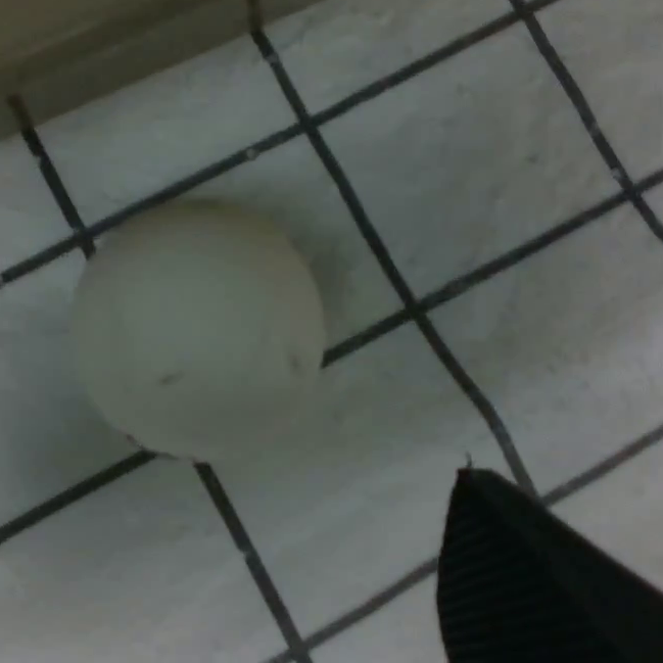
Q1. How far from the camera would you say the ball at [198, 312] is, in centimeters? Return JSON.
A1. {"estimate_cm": 13.1}

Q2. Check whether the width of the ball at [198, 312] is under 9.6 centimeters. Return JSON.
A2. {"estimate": true}

